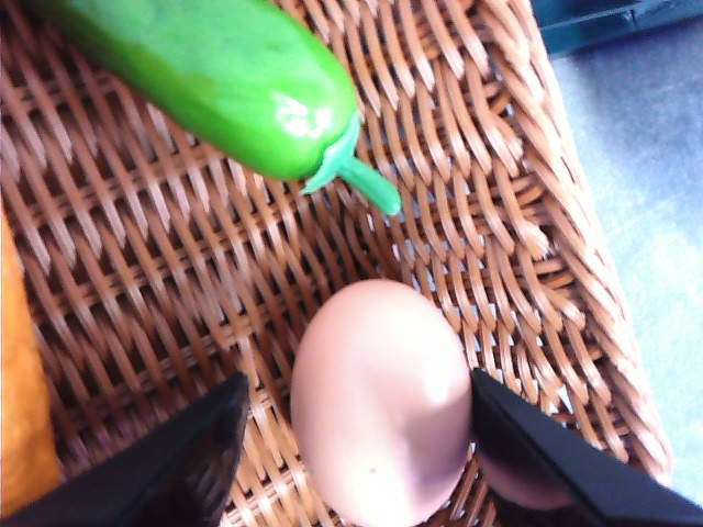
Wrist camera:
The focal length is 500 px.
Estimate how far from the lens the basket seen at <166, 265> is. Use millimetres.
Close to 122mm.
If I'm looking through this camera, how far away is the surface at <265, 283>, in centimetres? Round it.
The camera is 13cm from the surface at <265, 283>.
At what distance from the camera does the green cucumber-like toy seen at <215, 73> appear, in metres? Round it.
I'd estimate 0.10m.
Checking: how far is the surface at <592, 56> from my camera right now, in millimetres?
It's roughly 204mm from the lens.
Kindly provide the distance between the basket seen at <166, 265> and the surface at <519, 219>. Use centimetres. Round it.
It comes to 9cm.
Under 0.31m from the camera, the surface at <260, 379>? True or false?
true
